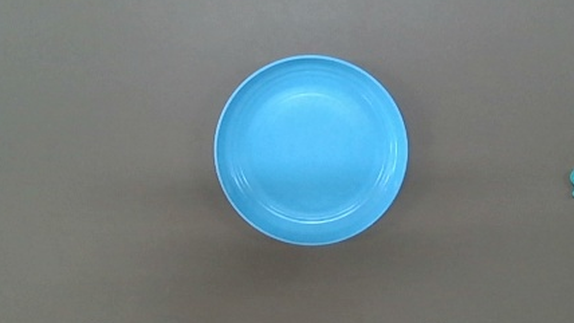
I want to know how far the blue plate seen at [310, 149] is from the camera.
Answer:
Seen from the camera, the blue plate seen at [310, 149] lies at a depth of 548 mm.
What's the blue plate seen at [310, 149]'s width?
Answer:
For the blue plate seen at [310, 149], the width is 195 mm.
